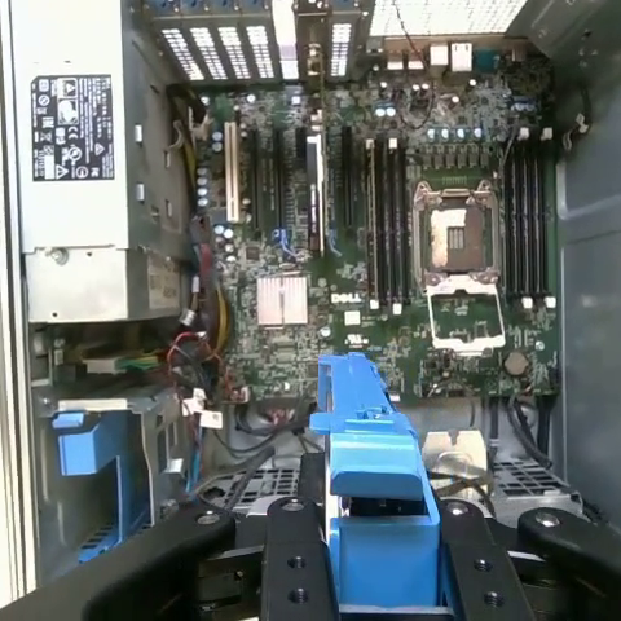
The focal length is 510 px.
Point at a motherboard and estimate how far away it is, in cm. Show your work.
Location: (377, 212)
Endpoints: (371, 79), (385, 379)
Apparent span = sqrt((385 - 371)**2 + (379 - 79)**2) = 300 px
True span ~ 26.9 cm
Depth = focal length * true span / apparent span = 510 * 26.9 / 300 = 45.7 cm
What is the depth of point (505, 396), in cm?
47.8
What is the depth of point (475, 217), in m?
0.460
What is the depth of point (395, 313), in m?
0.460
